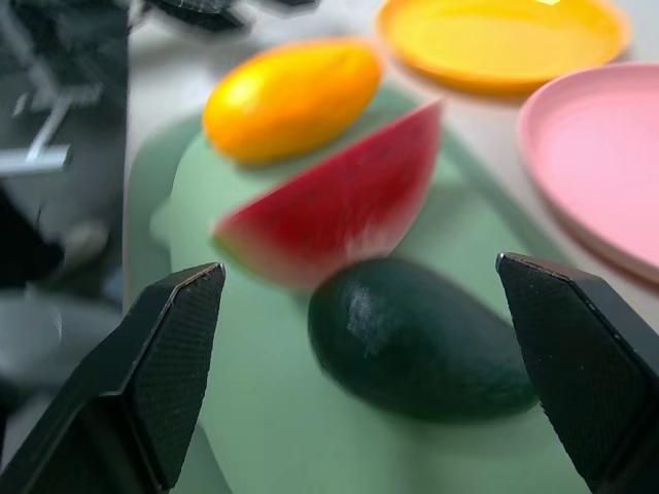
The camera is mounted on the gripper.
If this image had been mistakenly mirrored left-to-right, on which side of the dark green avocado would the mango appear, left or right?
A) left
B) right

B) right

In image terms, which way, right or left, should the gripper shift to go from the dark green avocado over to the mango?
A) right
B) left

B) left

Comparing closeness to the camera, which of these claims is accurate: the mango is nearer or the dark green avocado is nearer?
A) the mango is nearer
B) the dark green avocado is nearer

B) the dark green avocado is nearer

